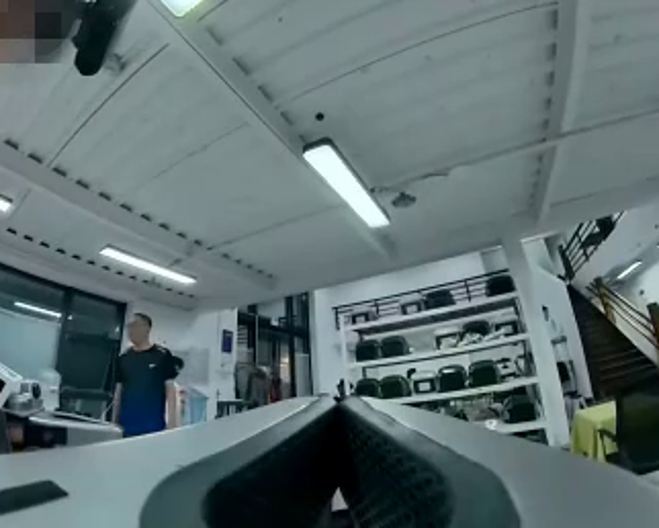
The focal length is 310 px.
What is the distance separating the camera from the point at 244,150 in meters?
2.284

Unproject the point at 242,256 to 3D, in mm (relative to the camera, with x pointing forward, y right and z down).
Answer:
(4125, -1180, -93)

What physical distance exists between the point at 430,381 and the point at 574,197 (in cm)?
277.5

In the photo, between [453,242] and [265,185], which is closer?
[265,185]

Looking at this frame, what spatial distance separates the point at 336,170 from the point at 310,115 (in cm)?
45.1

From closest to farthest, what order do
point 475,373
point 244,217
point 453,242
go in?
point 475,373
point 244,217
point 453,242

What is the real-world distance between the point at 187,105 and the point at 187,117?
115mm

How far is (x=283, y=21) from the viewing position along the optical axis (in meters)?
1.381

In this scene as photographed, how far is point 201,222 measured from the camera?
3.222 meters

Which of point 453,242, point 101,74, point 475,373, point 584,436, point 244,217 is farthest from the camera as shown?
point 453,242

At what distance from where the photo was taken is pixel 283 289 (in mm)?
4791

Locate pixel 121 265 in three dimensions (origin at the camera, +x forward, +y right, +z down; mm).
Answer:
(4089, -3046, 39)

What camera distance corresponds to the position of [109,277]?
4.431 m

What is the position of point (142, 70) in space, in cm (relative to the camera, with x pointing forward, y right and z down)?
(153.3, -115.2, -116.3)

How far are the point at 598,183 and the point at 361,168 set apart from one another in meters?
2.853

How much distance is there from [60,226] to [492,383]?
5.063m

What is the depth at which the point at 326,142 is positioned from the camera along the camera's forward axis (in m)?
1.795

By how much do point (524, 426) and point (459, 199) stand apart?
2.360 meters

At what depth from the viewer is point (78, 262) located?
12.945 feet

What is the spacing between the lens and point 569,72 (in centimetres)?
141.6

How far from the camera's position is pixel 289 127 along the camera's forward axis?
206.5 cm

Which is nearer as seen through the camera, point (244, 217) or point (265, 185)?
point (265, 185)

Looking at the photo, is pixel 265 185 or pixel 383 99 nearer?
pixel 383 99
